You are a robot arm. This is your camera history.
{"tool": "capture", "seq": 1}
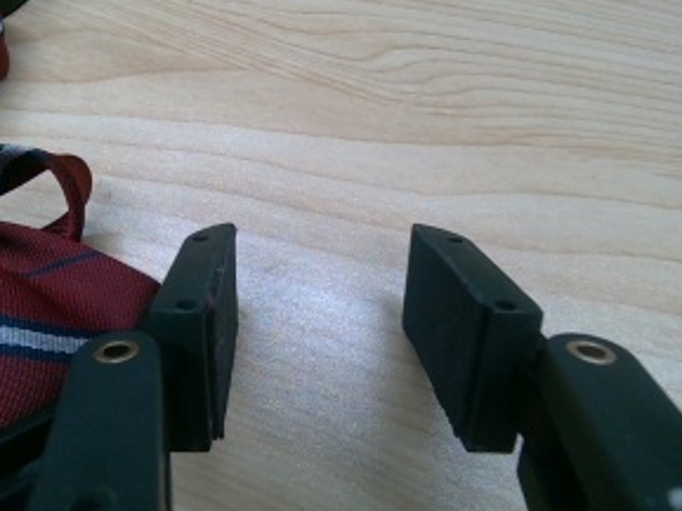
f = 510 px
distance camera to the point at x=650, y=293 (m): 0.126
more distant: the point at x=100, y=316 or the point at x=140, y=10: point at x=140, y=10
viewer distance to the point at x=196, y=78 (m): 0.145
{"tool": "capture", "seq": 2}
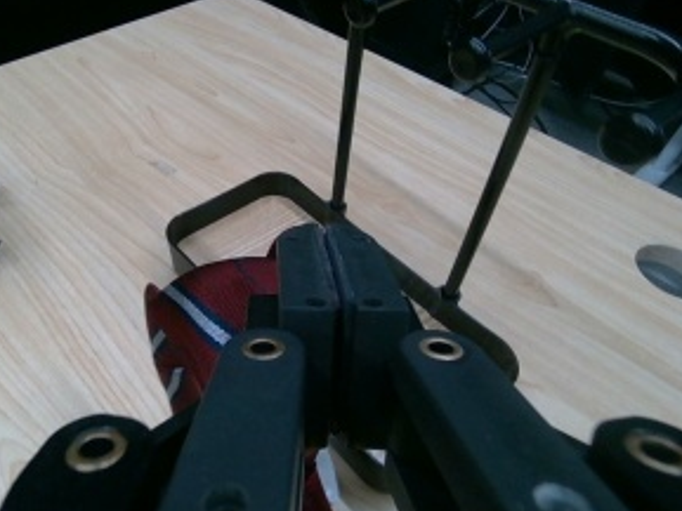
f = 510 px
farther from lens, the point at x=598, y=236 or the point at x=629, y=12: point at x=629, y=12
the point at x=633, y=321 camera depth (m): 0.339
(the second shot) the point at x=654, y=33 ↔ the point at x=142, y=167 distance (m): 0.329
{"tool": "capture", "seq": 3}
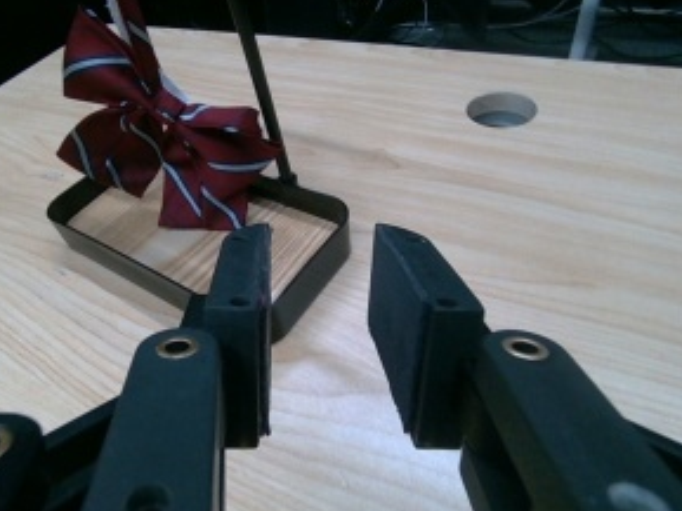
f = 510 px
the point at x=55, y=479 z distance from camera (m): 0.058
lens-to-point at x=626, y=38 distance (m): 1.704
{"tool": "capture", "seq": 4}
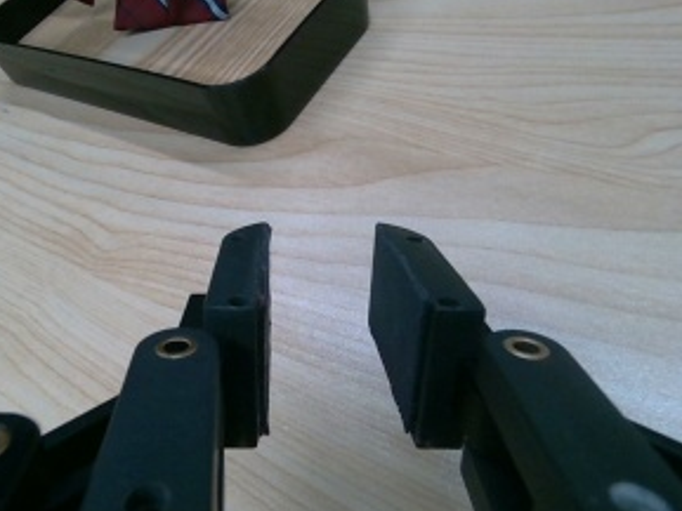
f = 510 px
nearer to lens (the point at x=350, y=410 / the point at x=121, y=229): point at x=350, y=410
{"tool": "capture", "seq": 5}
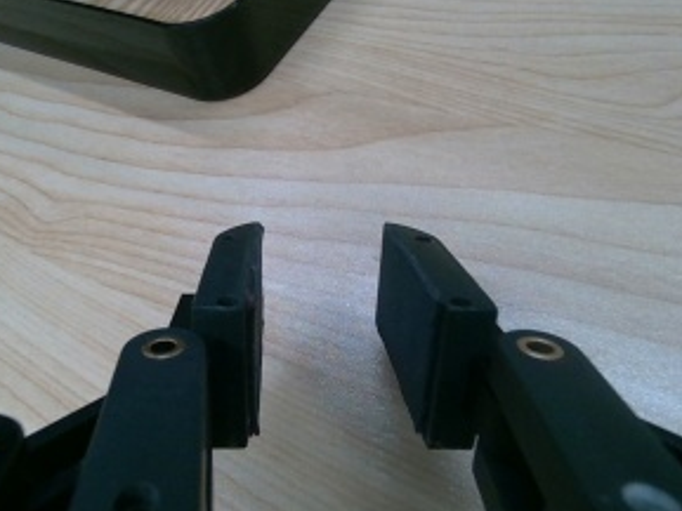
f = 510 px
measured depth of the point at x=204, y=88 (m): 0.164
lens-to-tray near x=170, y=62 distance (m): 0.158
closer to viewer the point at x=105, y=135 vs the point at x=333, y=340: point at x=333, y=340
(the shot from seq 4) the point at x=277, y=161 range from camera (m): 0.192
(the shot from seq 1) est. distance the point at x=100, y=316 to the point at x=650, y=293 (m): 0.119
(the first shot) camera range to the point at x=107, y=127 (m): 0.132
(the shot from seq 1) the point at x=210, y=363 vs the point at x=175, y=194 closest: point at x=210, y=363
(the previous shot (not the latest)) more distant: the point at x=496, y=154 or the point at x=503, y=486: point at x=496, y=154
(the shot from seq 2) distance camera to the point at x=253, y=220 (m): 0.343
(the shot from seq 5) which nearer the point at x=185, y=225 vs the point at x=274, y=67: point at x=185, y=225
